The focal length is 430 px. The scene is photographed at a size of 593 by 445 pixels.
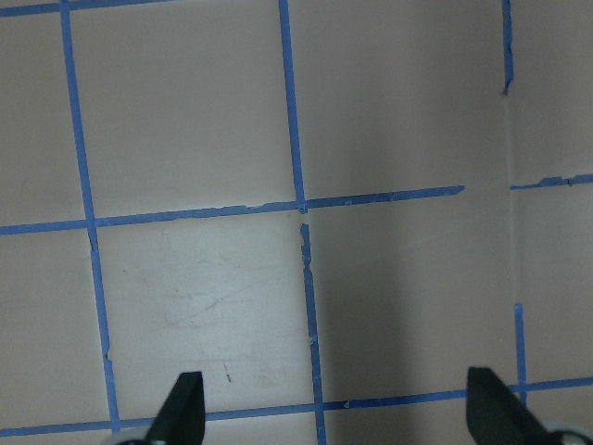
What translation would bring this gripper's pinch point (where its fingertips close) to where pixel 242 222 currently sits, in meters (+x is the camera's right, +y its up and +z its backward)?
(-0.078, 0.059, -0.332)

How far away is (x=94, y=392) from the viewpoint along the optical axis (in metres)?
0.506

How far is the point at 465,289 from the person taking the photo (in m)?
0.499

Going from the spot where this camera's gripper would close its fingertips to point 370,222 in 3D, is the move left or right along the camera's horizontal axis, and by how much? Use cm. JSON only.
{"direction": "right", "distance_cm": 6.9}

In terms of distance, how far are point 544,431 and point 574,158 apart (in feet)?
1.542

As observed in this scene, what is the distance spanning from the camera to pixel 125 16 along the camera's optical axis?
18.64 inches

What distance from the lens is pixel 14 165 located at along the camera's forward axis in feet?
1.592

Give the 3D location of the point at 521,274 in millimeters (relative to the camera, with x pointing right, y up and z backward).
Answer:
(257, -59, -498)

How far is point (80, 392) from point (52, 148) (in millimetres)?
285

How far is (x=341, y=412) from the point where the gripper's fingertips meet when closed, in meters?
0.388

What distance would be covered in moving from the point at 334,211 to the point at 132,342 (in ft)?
0.920

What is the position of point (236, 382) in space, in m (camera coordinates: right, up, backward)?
(-0.073, -0.186, -0.506)

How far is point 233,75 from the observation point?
0.479 metres

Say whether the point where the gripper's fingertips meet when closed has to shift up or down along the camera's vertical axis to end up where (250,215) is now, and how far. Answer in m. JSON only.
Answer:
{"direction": "up", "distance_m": 0.067}

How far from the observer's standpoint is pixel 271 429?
510mm

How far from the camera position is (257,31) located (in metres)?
0.476

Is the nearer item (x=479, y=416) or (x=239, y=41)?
(x=479, y=416)

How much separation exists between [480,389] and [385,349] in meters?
0.385

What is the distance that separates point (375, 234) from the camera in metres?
0.494

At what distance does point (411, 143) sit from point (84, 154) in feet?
1.213

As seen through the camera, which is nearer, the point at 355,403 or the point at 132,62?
the point at 132,62

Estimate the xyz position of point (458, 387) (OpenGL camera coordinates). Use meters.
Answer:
(0.188, -0.194, -0.508)

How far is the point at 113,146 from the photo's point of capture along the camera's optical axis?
0.484m

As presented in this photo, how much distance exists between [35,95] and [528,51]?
0.554 metres

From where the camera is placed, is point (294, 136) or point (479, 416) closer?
point (479, 416)
